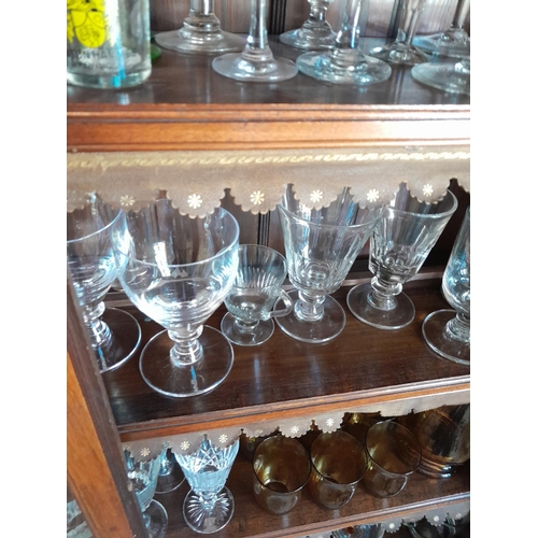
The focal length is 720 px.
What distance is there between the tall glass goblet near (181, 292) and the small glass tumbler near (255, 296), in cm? 8.5 centimeters
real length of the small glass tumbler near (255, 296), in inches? 3.5 inches
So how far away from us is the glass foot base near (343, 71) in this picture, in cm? 48.5 centimeters
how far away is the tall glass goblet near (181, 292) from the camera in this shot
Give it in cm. 58.0 centimeters
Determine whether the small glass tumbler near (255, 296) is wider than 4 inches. no
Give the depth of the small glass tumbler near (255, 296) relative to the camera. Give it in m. 0.641 meters
